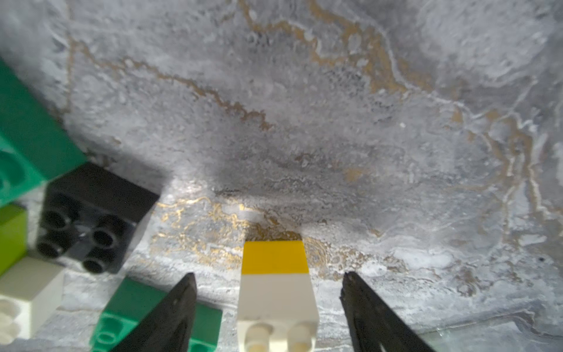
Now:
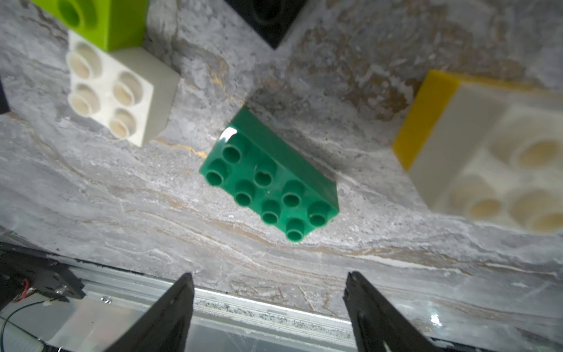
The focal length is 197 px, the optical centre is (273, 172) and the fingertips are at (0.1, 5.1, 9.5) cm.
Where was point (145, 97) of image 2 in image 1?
[24, 310]
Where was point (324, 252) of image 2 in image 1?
out of view
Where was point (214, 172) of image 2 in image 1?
[105, 334]
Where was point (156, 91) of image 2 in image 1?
[35, 301]
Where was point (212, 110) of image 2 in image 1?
[101, 283]
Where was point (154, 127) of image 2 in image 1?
[48, 307]
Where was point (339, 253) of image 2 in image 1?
out of view
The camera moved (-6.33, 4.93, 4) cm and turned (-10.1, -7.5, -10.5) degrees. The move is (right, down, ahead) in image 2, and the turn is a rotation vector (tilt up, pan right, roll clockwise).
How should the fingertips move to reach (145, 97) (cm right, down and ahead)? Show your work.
In image 1: (24, 310)
Lens distortion: small, but non-square pixels can throw off triangulation
Depth by eye ≈ 7.8 cm
Right of the camera ≈ -5.0 cm
Down from the camera ≈ -2.7 cm
From the fingertips = (right, down, depth) - fingertips = (-5.0, -2.7, 7.8) - (0.1, 5.1, 9.5) = (-5.1, -7.8, -1.7) cm
Would closing now pinch that exact spot? no
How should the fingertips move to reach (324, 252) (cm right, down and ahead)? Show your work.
In image 1: out of view, so can't triangulate
Depth by eye ≈ 14.1 cm
Right of the camera ≈ 3.7 cm
Down from the camera ≈ 5.3 cm
From the fingertips = (right, down, depth) - fingertips = (3.7, 5.3, 14.1) - (0.1, 5.1, 9.5) = (3.6, 0.2, 4.6) cm
Would closing now pinch that exact spot? no
